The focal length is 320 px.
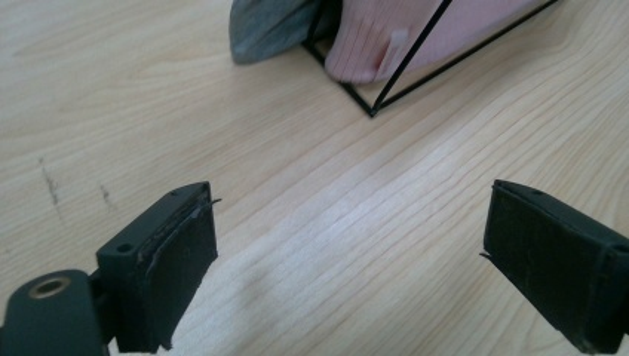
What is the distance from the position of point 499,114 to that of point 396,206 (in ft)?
0.289

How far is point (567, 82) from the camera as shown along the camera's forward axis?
19.9 centimetres

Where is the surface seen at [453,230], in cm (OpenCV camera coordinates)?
(6.7, 2.6, 15.6)

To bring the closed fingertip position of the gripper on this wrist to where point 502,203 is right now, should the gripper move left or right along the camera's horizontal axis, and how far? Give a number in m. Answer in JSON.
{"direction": "right", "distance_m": 0.043}

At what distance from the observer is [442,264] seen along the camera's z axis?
14.9 centimetres

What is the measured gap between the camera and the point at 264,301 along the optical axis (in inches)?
5.52

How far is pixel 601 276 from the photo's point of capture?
6.2 centimetres

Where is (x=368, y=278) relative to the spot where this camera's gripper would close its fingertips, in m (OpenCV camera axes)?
(0.015, 0.038, 0.032)

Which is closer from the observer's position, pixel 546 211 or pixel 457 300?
pixel 546 211

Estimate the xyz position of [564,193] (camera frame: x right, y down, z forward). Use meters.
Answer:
(0.130, 0.008, 0.167)

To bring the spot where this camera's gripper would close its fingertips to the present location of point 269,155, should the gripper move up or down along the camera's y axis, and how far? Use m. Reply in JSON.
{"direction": "up", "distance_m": 0.020}

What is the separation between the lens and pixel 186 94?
0.185 m

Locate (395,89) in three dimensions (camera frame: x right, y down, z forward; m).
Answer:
(0.048, -0.053, 0.192)

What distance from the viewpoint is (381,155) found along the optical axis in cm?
17.3

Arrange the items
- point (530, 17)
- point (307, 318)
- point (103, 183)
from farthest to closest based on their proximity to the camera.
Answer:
point (530, 17) > point (103, 183) > point (307, 318)

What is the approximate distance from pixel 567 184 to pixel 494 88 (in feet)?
0.224

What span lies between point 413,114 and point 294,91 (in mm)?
70

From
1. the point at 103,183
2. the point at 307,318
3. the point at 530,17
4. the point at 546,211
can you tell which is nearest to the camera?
the point at 546,211

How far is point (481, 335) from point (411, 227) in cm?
5.4

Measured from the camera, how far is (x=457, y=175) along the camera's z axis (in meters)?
0.169

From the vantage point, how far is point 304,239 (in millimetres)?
152

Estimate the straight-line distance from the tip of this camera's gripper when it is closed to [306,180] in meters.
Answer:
0.054

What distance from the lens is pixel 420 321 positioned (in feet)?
0.455

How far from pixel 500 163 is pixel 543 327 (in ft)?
0.263

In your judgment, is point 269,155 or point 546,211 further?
point 269,155

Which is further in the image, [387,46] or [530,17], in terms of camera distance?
[530,17]

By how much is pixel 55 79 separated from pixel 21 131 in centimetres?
3.7
